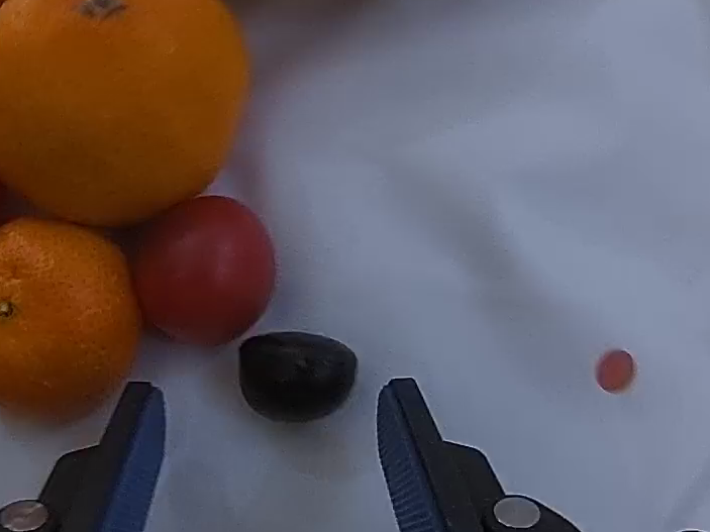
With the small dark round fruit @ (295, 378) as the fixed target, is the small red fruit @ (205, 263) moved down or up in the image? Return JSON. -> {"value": "down"}
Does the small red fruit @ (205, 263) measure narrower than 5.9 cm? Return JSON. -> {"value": true}
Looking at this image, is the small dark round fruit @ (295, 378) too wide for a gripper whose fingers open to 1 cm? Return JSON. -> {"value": true}
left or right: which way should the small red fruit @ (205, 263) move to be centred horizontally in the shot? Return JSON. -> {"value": "right"}
